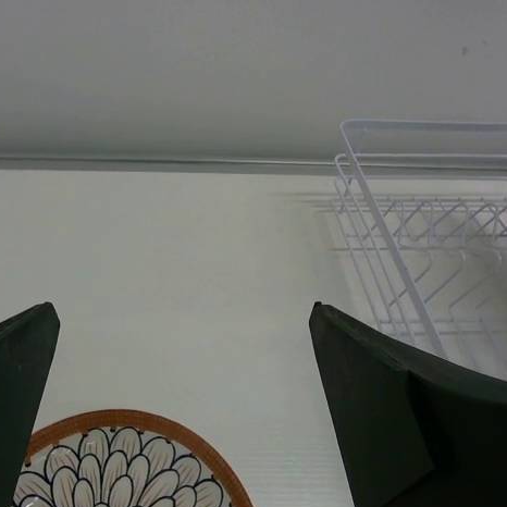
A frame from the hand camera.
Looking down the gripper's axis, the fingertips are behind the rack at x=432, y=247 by 9.5 in.
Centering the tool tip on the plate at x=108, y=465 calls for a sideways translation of 2.4 in left.
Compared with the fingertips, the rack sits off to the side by 10.8 in right.
